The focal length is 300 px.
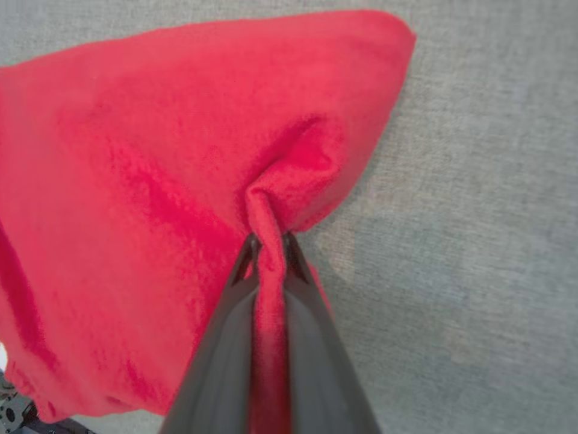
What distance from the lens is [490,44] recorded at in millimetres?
110

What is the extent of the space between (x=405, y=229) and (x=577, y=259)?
56mm

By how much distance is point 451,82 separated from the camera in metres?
0.113

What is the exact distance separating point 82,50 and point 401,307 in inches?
7.40

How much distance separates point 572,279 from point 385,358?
70 millimetres

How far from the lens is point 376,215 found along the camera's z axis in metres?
0.118

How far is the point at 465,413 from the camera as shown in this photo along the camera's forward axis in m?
0.116

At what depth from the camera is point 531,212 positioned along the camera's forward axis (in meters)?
0.109

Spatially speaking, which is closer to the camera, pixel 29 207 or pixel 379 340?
pixel 379 340

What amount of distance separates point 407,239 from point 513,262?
36mm

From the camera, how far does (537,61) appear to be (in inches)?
4.25

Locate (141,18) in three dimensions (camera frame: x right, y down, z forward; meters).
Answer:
(-0.074, -0.101, 0.139)

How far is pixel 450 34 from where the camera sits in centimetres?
11.3

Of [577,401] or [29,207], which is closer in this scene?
[577,401]

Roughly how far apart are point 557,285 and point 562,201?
29 millimetres

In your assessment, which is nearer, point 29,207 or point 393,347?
point 393,347

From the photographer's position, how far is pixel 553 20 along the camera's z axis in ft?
0.351

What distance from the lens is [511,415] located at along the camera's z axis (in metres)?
0.113

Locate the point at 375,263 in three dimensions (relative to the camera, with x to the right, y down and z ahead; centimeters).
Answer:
(3.3, 1.8, 11.9)

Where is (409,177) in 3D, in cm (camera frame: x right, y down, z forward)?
(4.5, -1.5, 11.6)
